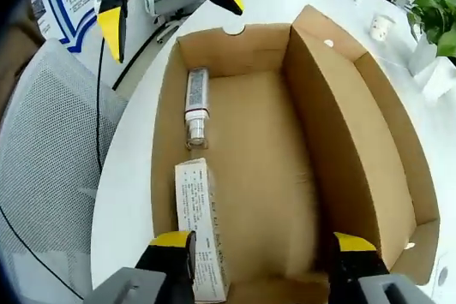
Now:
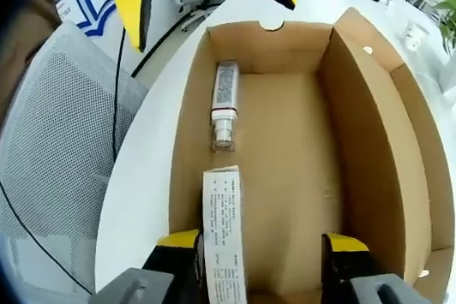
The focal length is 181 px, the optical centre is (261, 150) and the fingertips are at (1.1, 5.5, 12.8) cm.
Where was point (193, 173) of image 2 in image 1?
[170, 171]
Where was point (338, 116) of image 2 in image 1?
[302, 106]
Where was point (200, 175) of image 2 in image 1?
[172, 169]
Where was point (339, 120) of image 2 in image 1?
[303, 110]
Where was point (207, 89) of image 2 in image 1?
[180, 94]
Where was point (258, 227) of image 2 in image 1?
[234, 215]
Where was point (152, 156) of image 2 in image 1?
[134, 162]
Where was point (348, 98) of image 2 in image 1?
[308, 89]
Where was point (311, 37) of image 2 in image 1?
[272, 37]
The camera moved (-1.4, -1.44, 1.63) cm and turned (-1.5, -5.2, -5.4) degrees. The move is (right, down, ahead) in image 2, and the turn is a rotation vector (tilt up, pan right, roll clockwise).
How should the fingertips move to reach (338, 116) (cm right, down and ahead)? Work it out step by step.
In image 1: (302, 106)
Lens distortion: too large to triangulate
Estimated depth ≈ 19.7 cm
Right of the camera ≈ 9.0 cm
Down from the camera ≈ -4.1 cm
From the fingertips = (right, down, depth) − fingertips = (9.0, -4.1, 19.7) − (1.1, 5.5, 12.8) = (7.9, -9.6, 6.9) cm
Between the fingers? no
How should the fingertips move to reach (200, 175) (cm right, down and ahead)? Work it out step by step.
In image 1: (172, 169)
Lens distortion: too large to triangulate
Estimated depth ≈ 15.7 cm
Right of the camera ≈ -5.6 cm
Down from the camera ≈ 2.3 cm
From the fingertips = (right, down, depth) − fingertips = (-5.6, 2.3, 15.7) − (1.1, 5.5, 12.8) = (-6.7, -3.2, 2.9) cm
Between the fingers? no
